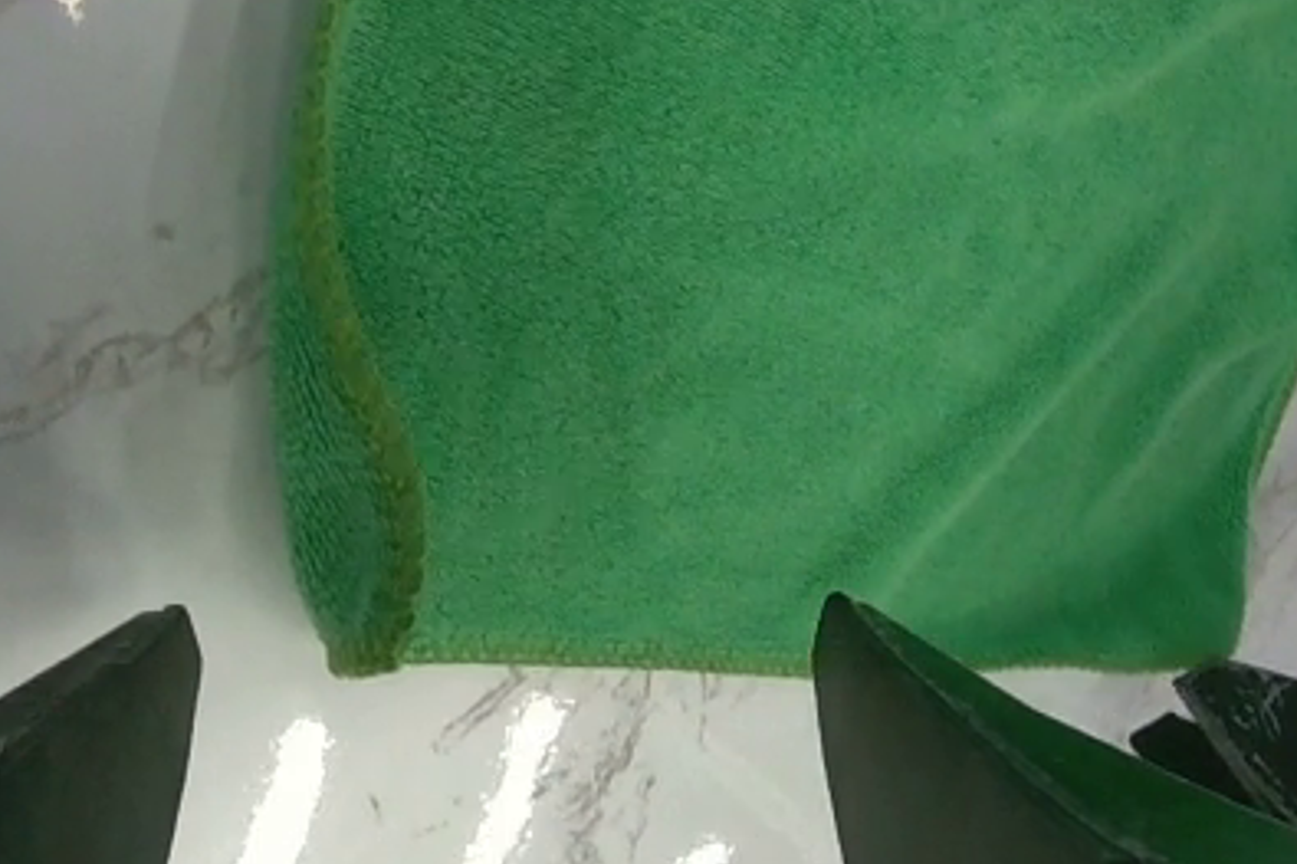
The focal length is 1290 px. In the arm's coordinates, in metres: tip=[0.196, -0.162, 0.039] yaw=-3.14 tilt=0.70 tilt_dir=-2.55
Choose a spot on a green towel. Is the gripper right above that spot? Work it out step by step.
Green towel: pixel (861, 106)
Spot straight below the gripper: (432, 586)
Gap right in the image ≈ 0.086 m
Gap up in the image ≈ 0.044 m
Image right, in the arm's axes = (cos(yaw), sin(yaw)) = (cos(-3.14), sin(-3.14)) = (-1.000, -0.002)
Image up, in the arm's axes = (-sin(yaw), cos(yaw)) = (0.002, -1.000)
Move = gap right × image right + gap up × image up = 0.086 × (-1.000, -0.002) + 0.044 × (0.002, -1.000) = (-0.086, -0.044) m
New position = tip + move = (0.196, -0.162) + (-0.086, -0.044) = (0.110, -0.206) m
Length of the move = √((-0.086)² + (-0.044)²) = 0.097 m
Lined up (within 0.02 m)? 0.097 ≥ 0.02, so no
